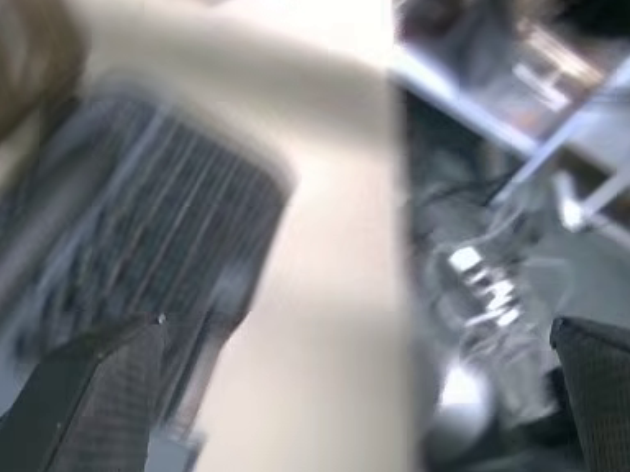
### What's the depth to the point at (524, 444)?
approx. 38.6 cm

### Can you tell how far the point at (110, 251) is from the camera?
approx. 20.1 cm

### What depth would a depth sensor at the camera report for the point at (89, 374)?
approx. 7.3 cm

